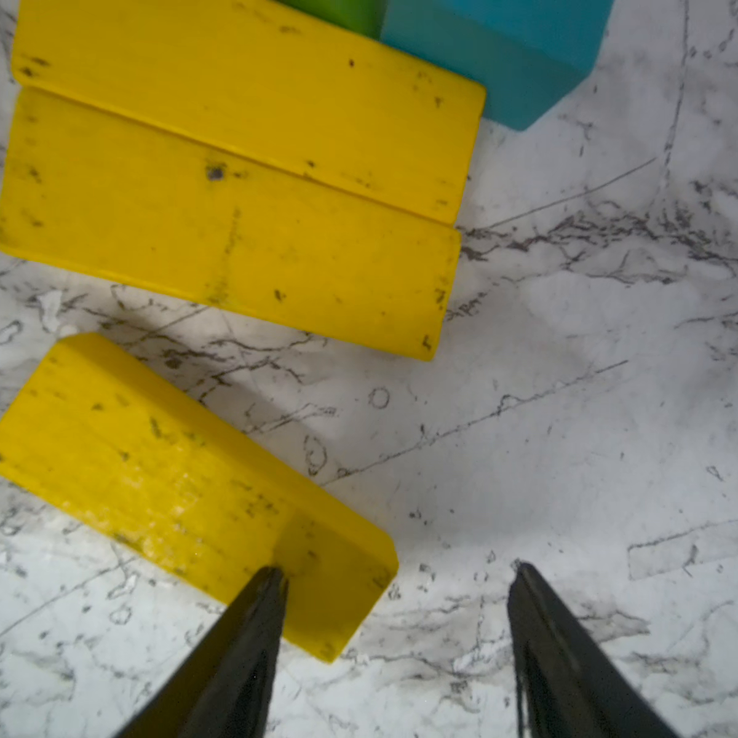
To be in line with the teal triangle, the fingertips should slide 0.022 metres to the right.
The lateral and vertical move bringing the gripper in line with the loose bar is 0.048 metres to the left and 0.024 metres up.
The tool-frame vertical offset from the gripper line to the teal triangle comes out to 0.101 metres up.
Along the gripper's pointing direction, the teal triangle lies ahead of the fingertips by 0.036 metres.
